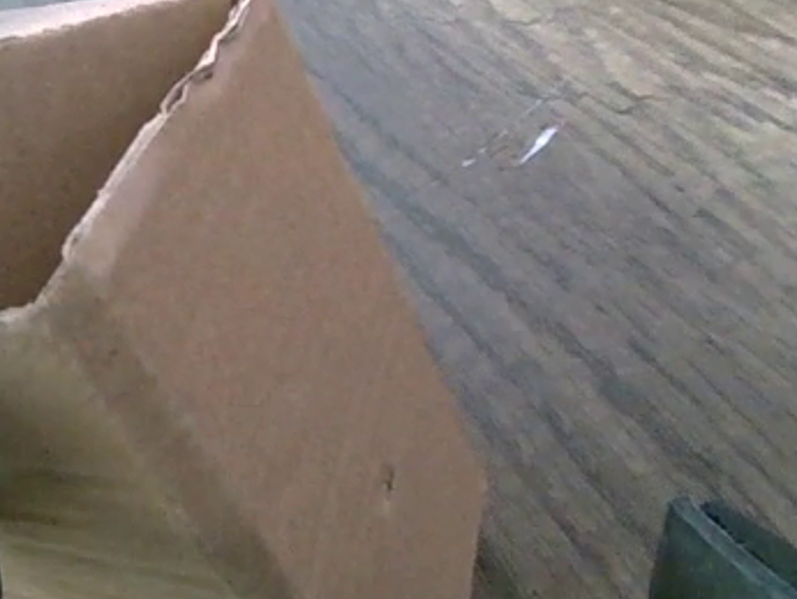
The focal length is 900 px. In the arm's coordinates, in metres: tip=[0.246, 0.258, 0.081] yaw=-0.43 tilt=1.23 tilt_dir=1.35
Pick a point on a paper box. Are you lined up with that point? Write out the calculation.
Paper box: pixel (153, 345)
Going straight down, the gripper lands at: (324, 554)
Error right in the picture ≈ 0.002 m
Error up in the picture ≈ 0.008 m
Picture right, in the arm's axes = (cos(yaw), sin(yaw)) = (cos(-0.43), sin(-0.43)) = (0.909, -0.417)
Picture up, in the arm's axes = (-sin(yaw), cos(yaw)) = (0.417, 0.909)
Move = error right · picture right + error up · picture up = 0.002 · (0.909, -0.417) + 0.008 · (0.417, 0.909) = (0.005, 0.006) m
Goal = tip + move = (0.246, 0.258) + (0.005, 0.006) = (0.251, 0.264) m
Distance to move = √(0.005² + 0.006²) = 0.008 m
Lined up (within 0.02 m)? 0.008 < 0.02, so yes
